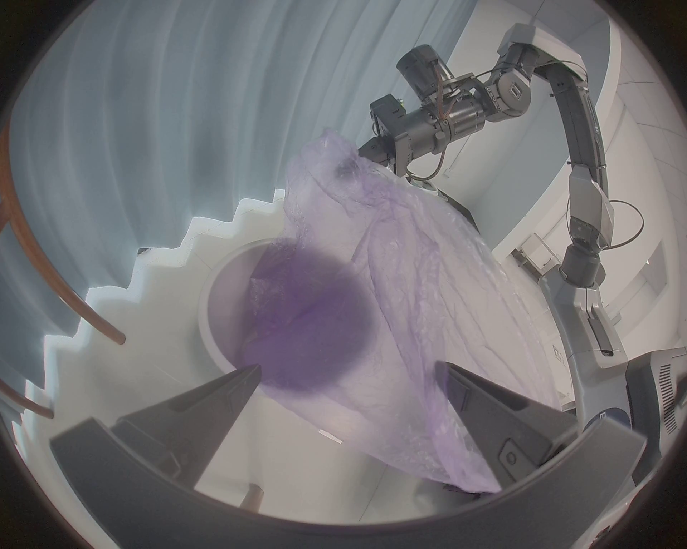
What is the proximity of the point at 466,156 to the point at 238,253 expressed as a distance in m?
2.36

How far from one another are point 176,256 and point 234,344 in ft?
1.26

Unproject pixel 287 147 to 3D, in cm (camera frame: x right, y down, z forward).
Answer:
(-21.6, -49.2, 61.1)

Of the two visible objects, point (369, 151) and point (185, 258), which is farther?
point (185, 258)

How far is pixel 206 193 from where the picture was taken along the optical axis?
461mm

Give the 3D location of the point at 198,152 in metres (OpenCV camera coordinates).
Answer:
(-0.393, -0.333, 0.363)

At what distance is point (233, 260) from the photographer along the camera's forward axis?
23.1 cm

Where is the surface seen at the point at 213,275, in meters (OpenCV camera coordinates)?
(-0.161, 0.001, 0.201)

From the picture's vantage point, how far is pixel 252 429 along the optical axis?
0.27m

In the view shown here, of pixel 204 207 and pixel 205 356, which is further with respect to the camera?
pixel 204 207

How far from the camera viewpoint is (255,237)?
60.7 centimetres

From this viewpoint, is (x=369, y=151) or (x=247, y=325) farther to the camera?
(x=247, y=325)

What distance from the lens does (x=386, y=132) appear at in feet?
0.53

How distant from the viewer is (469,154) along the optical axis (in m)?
1.54

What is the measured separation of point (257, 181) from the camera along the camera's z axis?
62.0 centimetres

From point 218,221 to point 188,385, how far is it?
53.7 centimetres

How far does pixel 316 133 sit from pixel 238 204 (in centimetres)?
44.0

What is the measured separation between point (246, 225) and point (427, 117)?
654mm

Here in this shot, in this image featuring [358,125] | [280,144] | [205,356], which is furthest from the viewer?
[358,125]

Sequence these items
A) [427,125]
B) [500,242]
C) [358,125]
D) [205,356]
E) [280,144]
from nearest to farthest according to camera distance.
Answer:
1. [427,125]
2. [205,356]
3. [280,144]
4. [358,125]
5. [500,242]

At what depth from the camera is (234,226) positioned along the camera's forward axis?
23.75 inches

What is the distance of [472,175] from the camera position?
65.57 inches

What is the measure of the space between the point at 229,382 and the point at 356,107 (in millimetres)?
1078
